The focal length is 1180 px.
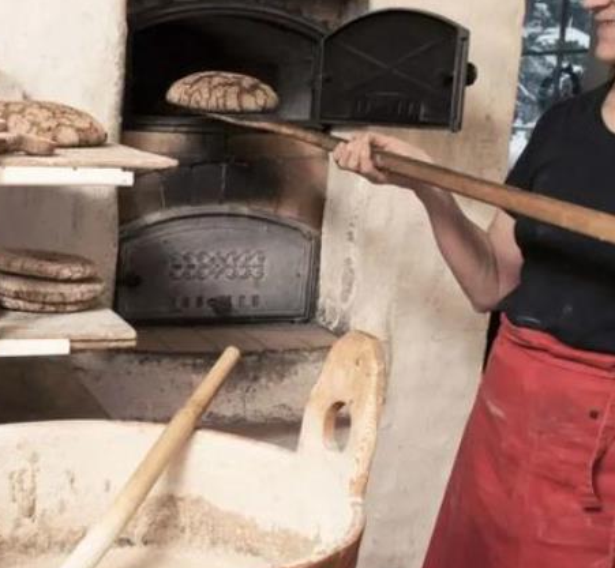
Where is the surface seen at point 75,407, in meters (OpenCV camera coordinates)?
(-0.44, 0.24, 2.28)

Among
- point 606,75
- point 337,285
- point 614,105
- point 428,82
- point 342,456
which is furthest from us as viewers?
point 606,75

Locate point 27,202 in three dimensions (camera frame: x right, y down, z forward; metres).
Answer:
(-0.52, -0.15, 2.24)

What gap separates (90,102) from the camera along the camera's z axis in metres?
2.23

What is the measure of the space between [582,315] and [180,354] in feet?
3.34

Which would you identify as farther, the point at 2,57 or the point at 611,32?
the point at 2,57

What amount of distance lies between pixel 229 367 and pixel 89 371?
824mm

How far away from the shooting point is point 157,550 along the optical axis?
1.46 m

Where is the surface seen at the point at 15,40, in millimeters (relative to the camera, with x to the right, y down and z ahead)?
(-520, -435, 2169)

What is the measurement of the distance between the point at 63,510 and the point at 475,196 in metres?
0.63

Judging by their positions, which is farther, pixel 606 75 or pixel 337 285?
pixel 606 75

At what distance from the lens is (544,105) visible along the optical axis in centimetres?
452

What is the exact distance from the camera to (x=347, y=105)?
210 cm

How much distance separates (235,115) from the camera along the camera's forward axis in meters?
2.09

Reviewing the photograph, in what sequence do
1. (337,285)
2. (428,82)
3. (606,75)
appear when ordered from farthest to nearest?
(606,75) → (337,285) → (428,82)

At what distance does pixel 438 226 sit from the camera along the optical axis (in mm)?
1790

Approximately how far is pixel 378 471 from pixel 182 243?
25.9 inches

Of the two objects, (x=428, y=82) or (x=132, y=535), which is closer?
(x=132, y=535)

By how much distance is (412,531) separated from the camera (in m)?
2.64

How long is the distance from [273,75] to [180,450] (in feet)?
4.47

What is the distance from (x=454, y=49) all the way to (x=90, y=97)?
26.7 inches

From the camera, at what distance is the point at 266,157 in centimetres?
265

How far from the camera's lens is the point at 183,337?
2.49 m
